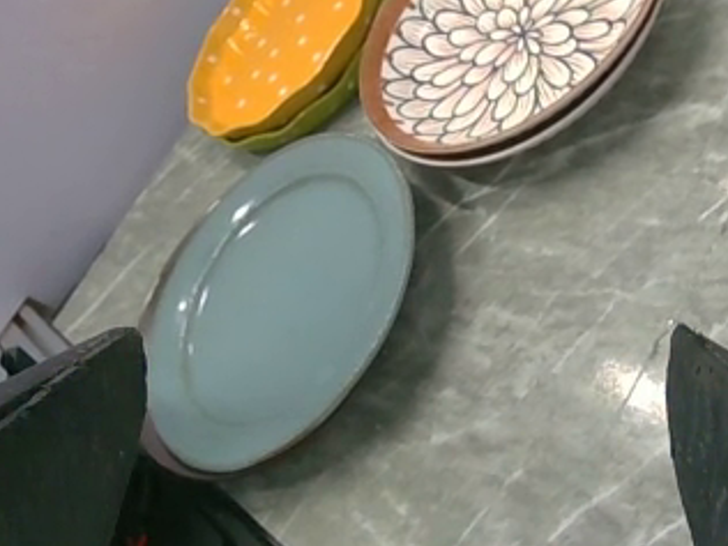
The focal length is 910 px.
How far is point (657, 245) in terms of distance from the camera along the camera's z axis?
43.6 centimetres

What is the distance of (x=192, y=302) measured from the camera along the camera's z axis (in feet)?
2.02

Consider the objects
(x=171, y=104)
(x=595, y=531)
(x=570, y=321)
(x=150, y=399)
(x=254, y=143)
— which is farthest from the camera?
(x=171, y=104)

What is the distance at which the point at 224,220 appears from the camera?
2.062ft

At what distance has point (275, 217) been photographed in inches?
23.80

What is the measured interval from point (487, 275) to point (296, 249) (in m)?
0.14

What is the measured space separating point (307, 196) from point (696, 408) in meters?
0.47

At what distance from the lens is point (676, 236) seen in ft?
1.42

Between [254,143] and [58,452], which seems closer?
[58,452]

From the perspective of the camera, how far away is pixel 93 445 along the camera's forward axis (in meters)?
0.13

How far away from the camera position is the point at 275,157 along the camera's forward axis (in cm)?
61.3

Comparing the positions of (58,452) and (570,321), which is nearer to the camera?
(58,452)

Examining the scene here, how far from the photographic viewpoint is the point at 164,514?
1.814ft

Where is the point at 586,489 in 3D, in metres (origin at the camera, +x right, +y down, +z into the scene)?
(0.100, 0.097, 0.401)

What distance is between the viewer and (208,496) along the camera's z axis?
54.9 cm

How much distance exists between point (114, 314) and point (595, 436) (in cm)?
43.5

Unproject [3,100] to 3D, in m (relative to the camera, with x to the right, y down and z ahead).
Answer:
(-0.290, -0.140, 0.746)

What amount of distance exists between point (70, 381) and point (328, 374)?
37.6 centimetres

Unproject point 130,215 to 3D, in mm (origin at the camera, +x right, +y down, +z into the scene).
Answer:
(-196, -49, 781)

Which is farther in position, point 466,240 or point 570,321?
point 466,240

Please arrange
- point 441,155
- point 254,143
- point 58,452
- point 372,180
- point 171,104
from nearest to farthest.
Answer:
point 58,452, point 441,155, point 372,180, point 254,143, point 171,104

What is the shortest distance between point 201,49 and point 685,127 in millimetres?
442

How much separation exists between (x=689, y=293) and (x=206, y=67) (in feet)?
1.57
